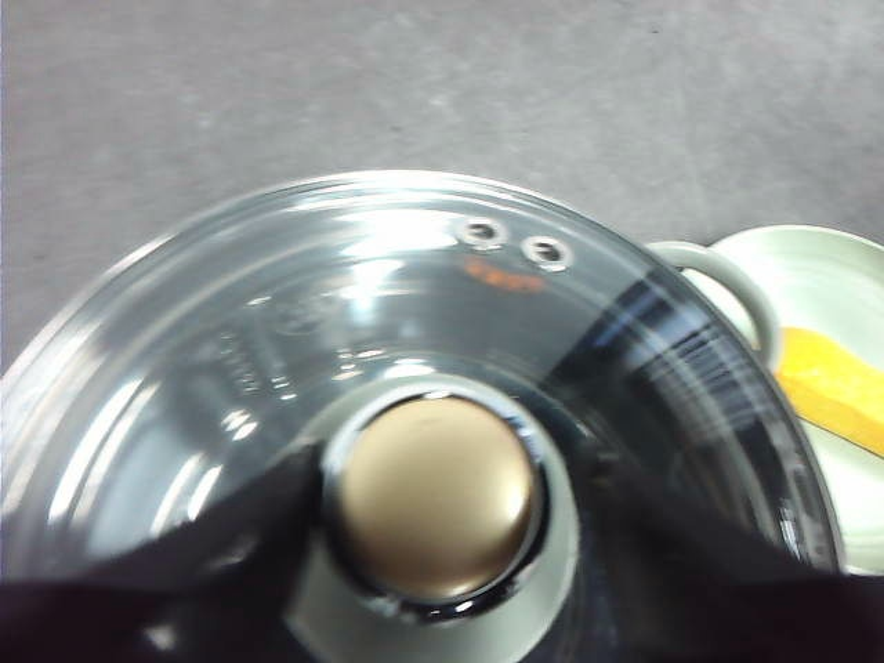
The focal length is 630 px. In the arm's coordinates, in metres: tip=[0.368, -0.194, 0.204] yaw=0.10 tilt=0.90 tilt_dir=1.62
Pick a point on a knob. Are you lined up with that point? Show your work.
Knob: pixel (435, 499)
Going straight down, the gripper lands at: (451, 459)
Offset right in the image ≈ -0.004 m
Offset up in the image ≈ -0.010 m
Image right, in the arm's axes = (cos(yaw), sin(yaw)) = (cos(0.10), sin(0.10)) = (0.995, 0.100)
Image up, in the arm's axes = (-sin(yaw), cos(yaw)) = (-0.100, 0.995)
Move = offset right × image right + offset up × image up = -0.004 × (0.995, 0.100) + (-0.010) × (-0.100, 0.995) = (-0.003, -0.010) m
New position = tip + move = (0.368, -0.194) + (-0.003, -0.010) = (0.365, -0.204) m
Length of the move = √((-0.003)² + (-0.010)²) = 0.010 m
Lined up (within 0.02 m)? 0.010 < 0.02, so yes
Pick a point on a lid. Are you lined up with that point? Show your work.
Lid: pixel (347, 276)
Going straight down, the gripper lands at: (451, 459)
Offset right in the image ≈ -0.033 m
Offset up in the image ≈ 0.084 m
Image right, in the arm's axes = (cos(yaw), sin(yaw)) = (cos(0.10), sin(0.10)) = (0.995, 0.100)
Image up, in the arm's axes = (-sin(yaw), cos(yaw)) = (-0.100, 0.995)
Move = offset right × image right + offset up × image up = -0.033 × (0.995, 0.100) + 0.084 × (-0.100, 0.995) = (-0.041, 0.080) m
New position = tip + move = (0.368, -0.194) + (-0.041, 0.080) = (0.327, -0.114) m
Length of the move = √((-0.041)² + 0.080²) = 0.090 m
Lined up (within 0.02 m)? 0.090 ≥ 0.02, so no
